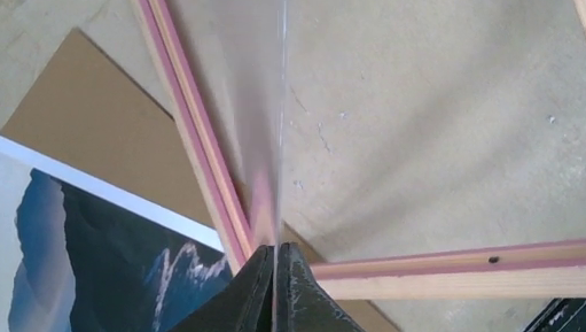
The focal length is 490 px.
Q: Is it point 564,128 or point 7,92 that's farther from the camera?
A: point 7,92
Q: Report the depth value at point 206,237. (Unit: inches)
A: 17.8
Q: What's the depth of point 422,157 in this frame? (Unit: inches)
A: 16.0
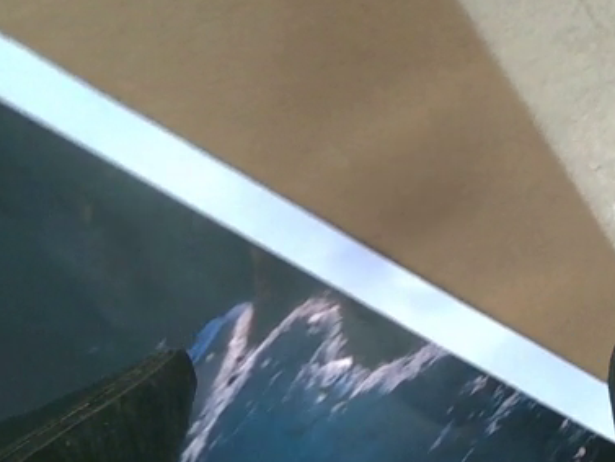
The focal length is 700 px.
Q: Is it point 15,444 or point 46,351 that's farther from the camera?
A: point 46,351
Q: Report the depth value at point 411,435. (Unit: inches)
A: 9.2
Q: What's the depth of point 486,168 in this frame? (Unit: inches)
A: 7.7
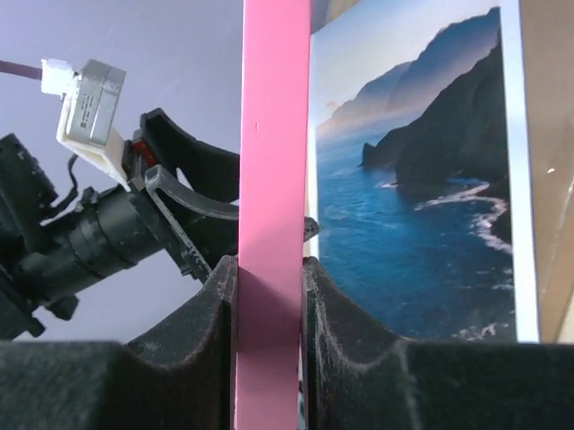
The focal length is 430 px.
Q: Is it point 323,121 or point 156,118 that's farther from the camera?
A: point 323,121
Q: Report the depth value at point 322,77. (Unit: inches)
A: 23.1
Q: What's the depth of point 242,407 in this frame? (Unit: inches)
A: 5.1
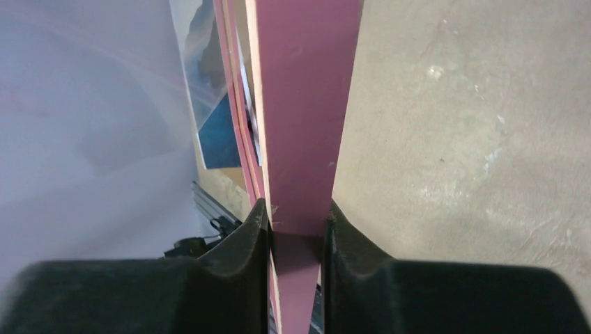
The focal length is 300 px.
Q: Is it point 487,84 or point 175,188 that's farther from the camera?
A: point 175,188
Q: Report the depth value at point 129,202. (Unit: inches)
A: 29.1
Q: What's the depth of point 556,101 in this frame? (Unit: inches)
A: 6.9
